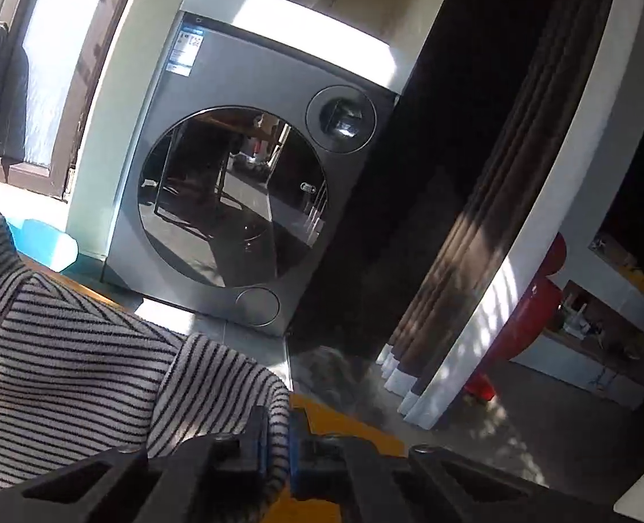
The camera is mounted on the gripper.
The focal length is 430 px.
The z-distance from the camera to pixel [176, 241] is 46.2 in.
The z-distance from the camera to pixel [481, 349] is 44.6 in.
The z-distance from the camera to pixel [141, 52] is 38.7 in.
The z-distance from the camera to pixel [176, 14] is 37.7 in.
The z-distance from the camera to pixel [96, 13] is 36.6 in.
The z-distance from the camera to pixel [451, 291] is 48.3 in.
